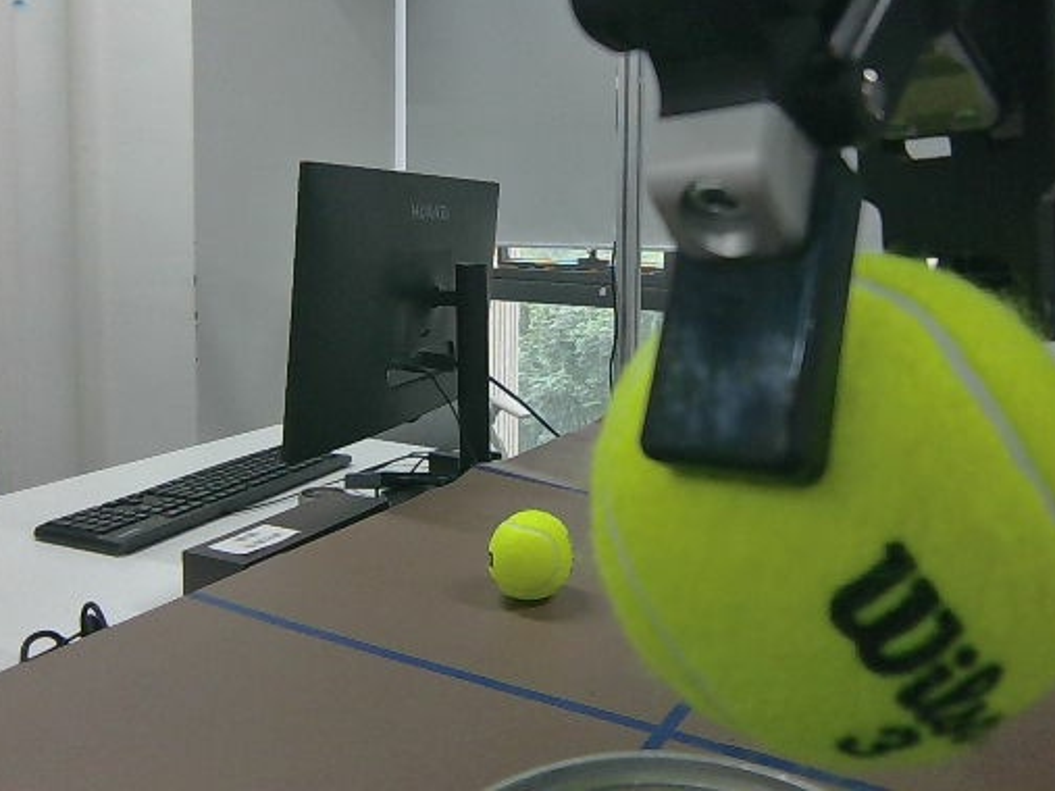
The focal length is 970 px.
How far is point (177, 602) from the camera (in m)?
0.73
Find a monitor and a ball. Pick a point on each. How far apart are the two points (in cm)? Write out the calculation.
Monitor: at (392, 244), depth ~ 114.1 cm
Ball: at (860, 619), depth ~ 12.5 cm
Difference across the image ~ 28.2 cm
Depth difference = 114.1 - 12.5 = 101.6 cm
Straight-line distance = sqrt(difference across the image**2 + depth difference**2) = sqrt(28.2**2 + 101.6**2) = 105.4 cm
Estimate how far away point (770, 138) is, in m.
0.11
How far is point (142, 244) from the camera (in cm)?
225.1
